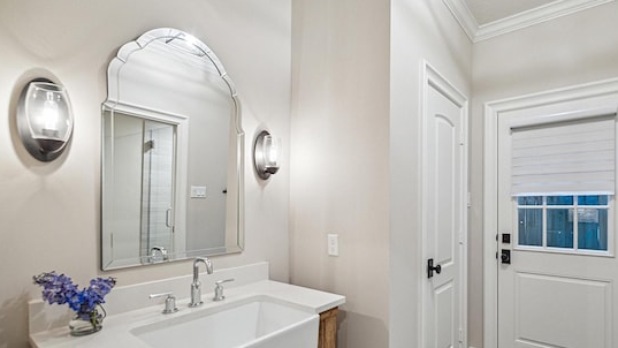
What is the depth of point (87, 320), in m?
1.101
